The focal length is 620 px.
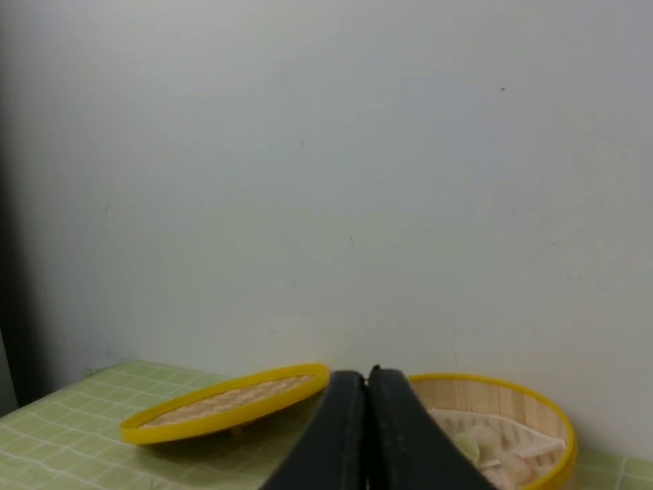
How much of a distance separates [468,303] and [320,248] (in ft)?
0.700

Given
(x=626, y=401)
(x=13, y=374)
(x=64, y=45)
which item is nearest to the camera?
(x=626, y=401)

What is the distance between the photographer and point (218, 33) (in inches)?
32.80

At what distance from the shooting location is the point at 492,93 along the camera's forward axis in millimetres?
634

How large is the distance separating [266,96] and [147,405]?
1.611 feet

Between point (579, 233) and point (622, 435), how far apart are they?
0.222 m

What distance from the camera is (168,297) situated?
40.58 inches

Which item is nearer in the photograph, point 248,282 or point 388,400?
point 388,400

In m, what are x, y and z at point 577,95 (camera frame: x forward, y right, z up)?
(0.586, 0.239, 0.142)

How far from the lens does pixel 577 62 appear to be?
0.580 meters

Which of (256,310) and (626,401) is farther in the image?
(256,310)

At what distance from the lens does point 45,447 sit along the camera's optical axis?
829 millimetres

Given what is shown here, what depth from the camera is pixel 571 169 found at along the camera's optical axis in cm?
60.5

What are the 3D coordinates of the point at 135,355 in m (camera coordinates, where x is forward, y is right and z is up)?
(1.134, -0.348, -0.201)

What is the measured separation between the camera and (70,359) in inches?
50.02

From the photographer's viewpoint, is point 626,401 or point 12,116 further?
point 12,116

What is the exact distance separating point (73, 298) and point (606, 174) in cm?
98.2

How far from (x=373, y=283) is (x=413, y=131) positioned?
0.201 meters

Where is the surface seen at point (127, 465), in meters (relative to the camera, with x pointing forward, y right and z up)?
(0.753, -0.240, -0.267)

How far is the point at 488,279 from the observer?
0.685 metres

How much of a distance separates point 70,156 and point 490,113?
75.9 centimetres

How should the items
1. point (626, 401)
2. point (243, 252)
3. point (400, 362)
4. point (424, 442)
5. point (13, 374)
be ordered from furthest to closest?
point (13, 374) → point (243, 252) → point (400, 362) → point (626, 401) → point (424, 442)

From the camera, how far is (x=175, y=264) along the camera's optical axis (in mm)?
996
